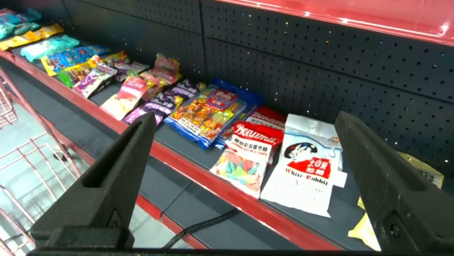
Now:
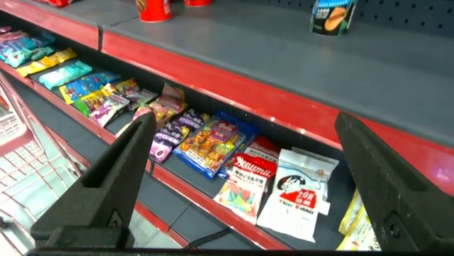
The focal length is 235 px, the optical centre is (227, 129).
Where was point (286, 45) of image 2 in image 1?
out of view
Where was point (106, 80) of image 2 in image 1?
[94, 53]
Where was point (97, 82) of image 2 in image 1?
[83, 54]
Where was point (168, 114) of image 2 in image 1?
[160, 84]
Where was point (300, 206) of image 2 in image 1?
[312, 176]
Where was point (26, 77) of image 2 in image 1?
[7, 51]
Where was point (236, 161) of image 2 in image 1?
[236, 129]
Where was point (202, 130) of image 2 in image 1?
[197, 98]
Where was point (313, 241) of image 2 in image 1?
[328, 216]
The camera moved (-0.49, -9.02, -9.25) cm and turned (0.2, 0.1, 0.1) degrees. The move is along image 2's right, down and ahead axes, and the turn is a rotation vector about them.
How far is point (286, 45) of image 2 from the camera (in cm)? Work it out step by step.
Same point in image 1: out of view, so can't triangulate
Estimated depth ≈ 37.1 cm
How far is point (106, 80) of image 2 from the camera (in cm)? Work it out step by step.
Same point in image 1: (94, 53)
Lens distortion: small
Without the rotation = (94, 53) rotated by (-0.2, -0.1, -0.1) degrees = (93, 54)
Parallax in y = 54 - 80 = -26 px
Pixels from centre = 54 - 129 = -75 px
Depth = (focal length * move down - pixels from centre * move ahead) / parallax = (235 * (-9.02) - (-75) * (-9.25)) / (-26) = (-2119.7 - 693.75) / (-26) = -2813.45 / (-26) = 108.2 cm
